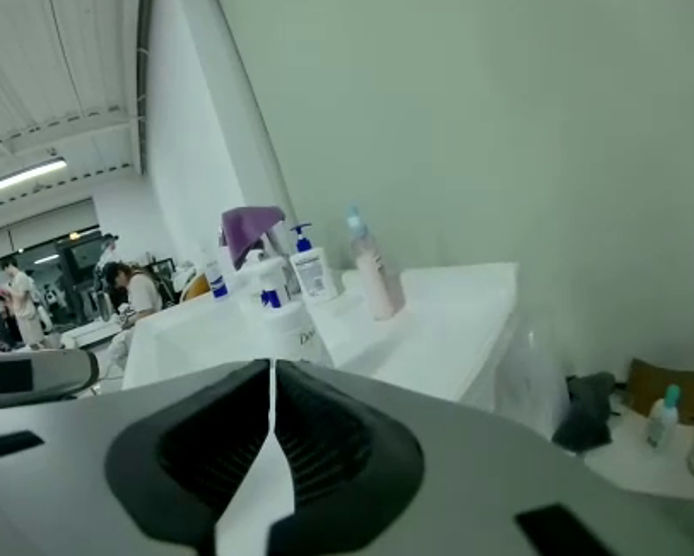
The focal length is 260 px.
Input: Point (134,108) vs the counter located at (419,322): how much deeper into the scene is the first? Reply in plain English.
Output: About 52.5 in.
Input: quick q: point (412,38) farther from cam than point (298,219)?
Output: No
Input: Can you tell if point (111,29) is closer to the camera than point (486,233)?
Output: No
Input: Find the distance between point (72,356) and the camera. Reply in plain English.
Output: The depth is 4.0 in.
Input: Need depth of point (341,60) from the camera. Reply in plain English.
Output: 21.5 in from the camera.
Input: Can you estimate how far the counter located at (419,322) is from point (412,38)? Reply in plain English.
Output: Around 22.0 in, point to point.
